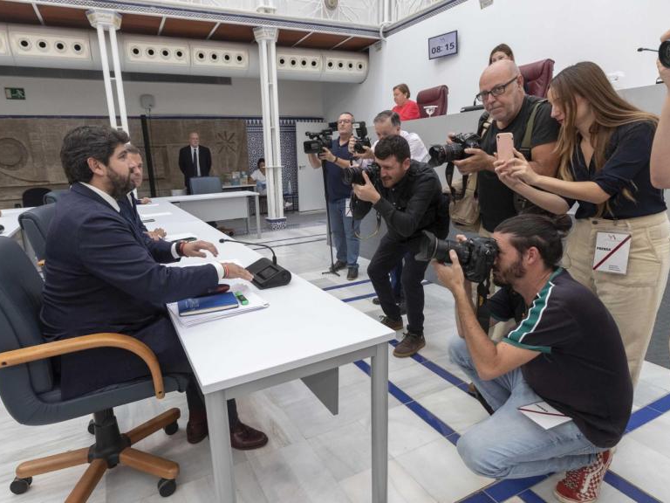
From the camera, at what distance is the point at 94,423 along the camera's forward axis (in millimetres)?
1553

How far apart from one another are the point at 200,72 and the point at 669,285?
19.8 ft

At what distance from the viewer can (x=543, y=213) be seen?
1814mm

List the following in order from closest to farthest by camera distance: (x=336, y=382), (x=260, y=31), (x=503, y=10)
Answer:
(x=336, y=382)
(x=503, y=10)
(x=260, y=31)

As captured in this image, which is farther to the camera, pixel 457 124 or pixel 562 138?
pixel 457 124

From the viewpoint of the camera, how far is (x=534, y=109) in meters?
1.84

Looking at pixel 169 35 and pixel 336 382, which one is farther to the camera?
pixel 169 35

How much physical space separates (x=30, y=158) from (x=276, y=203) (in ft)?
13.5

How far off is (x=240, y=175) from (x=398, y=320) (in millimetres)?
5788

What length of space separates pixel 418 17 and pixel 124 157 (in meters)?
5.92

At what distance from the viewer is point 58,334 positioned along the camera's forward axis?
4.19 feet

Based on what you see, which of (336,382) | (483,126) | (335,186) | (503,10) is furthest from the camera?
(503,10)

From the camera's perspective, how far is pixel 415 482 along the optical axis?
1572 mm

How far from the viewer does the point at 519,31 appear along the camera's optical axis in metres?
4.81

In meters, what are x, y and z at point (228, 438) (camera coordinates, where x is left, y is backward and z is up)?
(0.28, -1.04, -0.49)

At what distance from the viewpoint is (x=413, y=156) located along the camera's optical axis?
338cm

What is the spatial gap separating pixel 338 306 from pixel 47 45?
5.83 meters

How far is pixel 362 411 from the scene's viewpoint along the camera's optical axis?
2.00m

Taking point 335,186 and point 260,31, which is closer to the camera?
point 335,186

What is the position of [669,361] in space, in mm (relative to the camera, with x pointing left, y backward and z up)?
(-1773, -2360, -590)

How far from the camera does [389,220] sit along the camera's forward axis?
7.65 feet

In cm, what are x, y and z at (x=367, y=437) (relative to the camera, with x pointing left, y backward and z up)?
(-14, -181, -81)

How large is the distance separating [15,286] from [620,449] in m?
2.34
